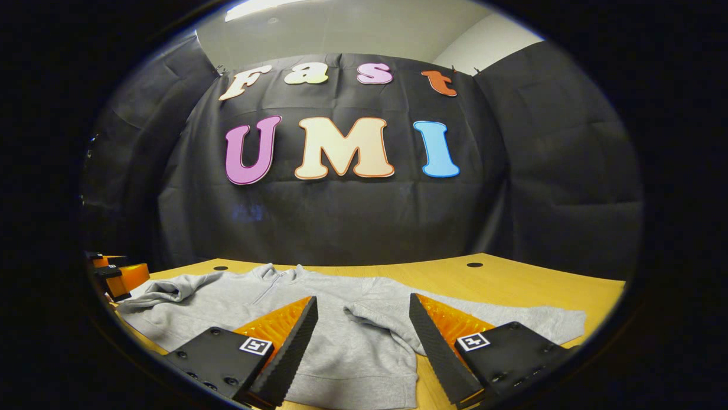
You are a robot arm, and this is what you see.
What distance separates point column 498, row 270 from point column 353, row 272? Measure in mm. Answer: Around 457 mm
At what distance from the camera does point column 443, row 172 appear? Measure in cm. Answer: Around 70 cm
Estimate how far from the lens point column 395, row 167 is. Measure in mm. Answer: Around 685 mm
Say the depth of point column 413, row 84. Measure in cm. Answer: Around 77 cm
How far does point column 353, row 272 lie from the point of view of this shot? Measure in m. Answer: Around 0.56 m
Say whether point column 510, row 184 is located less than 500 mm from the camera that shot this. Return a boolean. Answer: False
